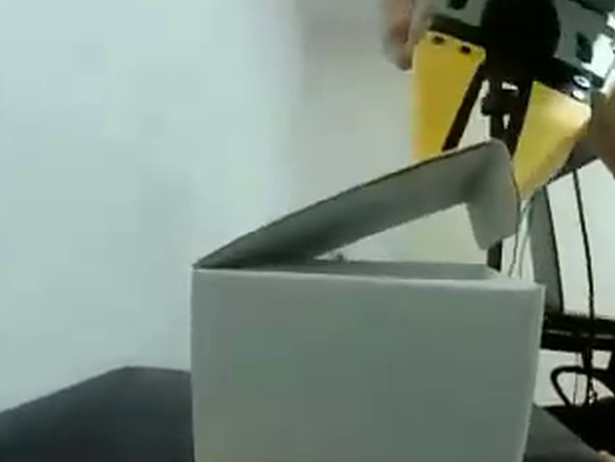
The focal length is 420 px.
Between point (487, 46) and the grey box seen at (364, 417), the one lying at greater depth is point (487, 46).
The camera depth at point (492, 383) is 6.4 cm.
The estimated depth of point (612, 242) from the camera is 217.8 cm.
Ranking point (22, 447) and point (10, 401) by depth, the farther comes out as point (10, 401).
Of point (38, 340) and point (437, 240), the one farther from the camera is point (437, 240).
